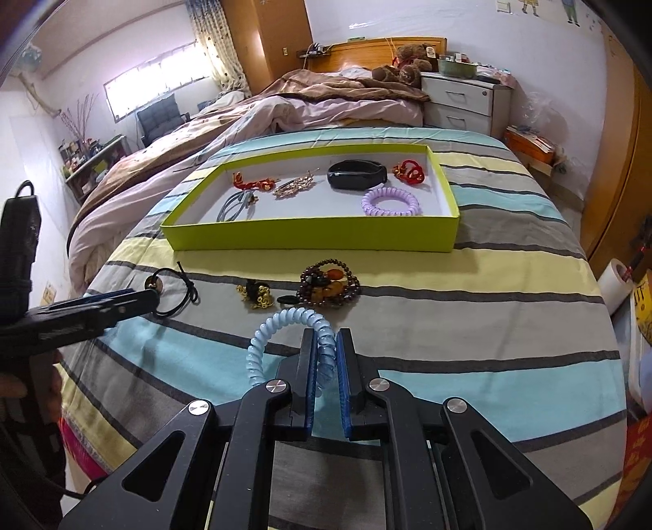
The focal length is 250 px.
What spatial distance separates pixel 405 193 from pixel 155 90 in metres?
3.150

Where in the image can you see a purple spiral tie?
[391,202]

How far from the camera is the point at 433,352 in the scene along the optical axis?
0.429ft

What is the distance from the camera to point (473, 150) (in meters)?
0.301

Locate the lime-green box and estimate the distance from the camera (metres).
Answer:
(310,239), 0.195 metres

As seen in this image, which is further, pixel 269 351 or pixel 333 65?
pixel 333 65

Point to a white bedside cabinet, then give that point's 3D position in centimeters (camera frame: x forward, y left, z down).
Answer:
(461, 102), at (85.6, -65.5, -81.8)

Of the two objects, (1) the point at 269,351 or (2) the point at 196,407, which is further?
(1) the point at 269,351

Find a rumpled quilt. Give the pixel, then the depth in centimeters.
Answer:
(285, 106), 75.4 centimeters

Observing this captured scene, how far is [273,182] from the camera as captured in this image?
0.289m

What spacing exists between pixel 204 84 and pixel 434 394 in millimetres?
3238

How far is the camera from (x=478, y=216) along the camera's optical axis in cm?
19.9

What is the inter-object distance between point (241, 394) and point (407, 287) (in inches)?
5.01

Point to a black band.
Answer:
[357,173]

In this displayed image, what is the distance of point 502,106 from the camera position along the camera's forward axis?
0.814 m

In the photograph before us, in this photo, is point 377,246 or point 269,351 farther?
point 377,246

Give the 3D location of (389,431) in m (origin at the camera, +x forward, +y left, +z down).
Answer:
(0.055, -0.017, 0.041)

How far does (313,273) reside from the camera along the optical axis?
0.159m

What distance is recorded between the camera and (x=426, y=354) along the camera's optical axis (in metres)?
0.131

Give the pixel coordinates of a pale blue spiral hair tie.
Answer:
[281, 322]

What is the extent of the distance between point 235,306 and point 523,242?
0.815 ft

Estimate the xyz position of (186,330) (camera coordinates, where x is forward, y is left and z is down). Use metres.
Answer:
(0.170, 0.106, 0.044)

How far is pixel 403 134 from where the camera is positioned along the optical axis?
0.364 metres
